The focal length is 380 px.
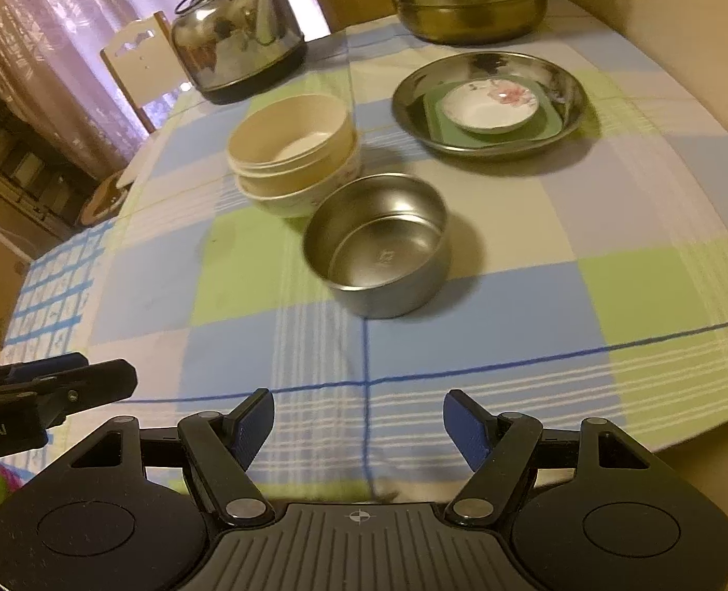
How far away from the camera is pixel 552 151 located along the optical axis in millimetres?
326

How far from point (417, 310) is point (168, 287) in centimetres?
27.3

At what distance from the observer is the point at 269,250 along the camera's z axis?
14.51 inches

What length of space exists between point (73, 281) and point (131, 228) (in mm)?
777

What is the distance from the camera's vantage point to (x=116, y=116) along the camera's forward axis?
150.3cm

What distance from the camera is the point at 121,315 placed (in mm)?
389

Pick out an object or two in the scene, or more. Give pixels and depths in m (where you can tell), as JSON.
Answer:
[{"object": "small flowered white dish", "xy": [490, 106], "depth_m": 0.379}, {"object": "empty steel bowl", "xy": [378, 245], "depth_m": 0.326}, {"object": "green square plate", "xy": [551, 124]}, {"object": "white bowl", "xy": [295, 152]}, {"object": "steel kettle", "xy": [237, 31], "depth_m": 0.483}]

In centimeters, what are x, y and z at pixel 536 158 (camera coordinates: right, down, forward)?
(16.5, -13.1, 32.8)

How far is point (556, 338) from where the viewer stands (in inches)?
9.52

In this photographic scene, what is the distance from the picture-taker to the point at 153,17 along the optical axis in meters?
1.090

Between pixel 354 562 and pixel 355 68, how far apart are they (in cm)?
62.2

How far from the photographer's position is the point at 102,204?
1683 mm

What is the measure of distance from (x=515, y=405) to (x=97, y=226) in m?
1.375

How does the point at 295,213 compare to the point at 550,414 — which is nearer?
the point at 550,414

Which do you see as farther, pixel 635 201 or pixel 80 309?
pixel 80 309

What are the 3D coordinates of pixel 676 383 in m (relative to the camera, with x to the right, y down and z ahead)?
(0.213, 0.058, 0.194)

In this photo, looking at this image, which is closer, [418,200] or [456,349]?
[456,349]

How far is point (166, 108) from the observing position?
1.545 metres
